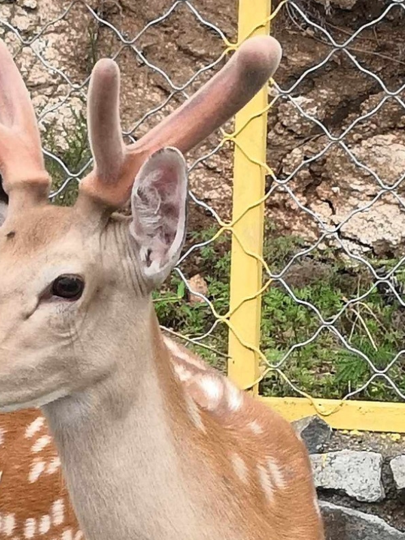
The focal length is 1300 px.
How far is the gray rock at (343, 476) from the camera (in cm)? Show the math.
Opposite edges: (313, 475), (381, 475)
Physical span ≈ 20.1 cm
Apparent span = 381 − 313 = 68 px
Depth = focal length × physical span / apparent span = 1300 × 20.1 / 68 = 384.3 cm
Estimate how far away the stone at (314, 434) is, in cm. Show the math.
Opposite edges: (300, 418), (320, 451)
Physical span ≈ 11.4 cm
Apparent span = √((320 − 300)² + (451 − 418)²) = 39 px
Depth = focal length × physical span / apparent span = 1300 × 11.4 / 39 = 380.0 cm
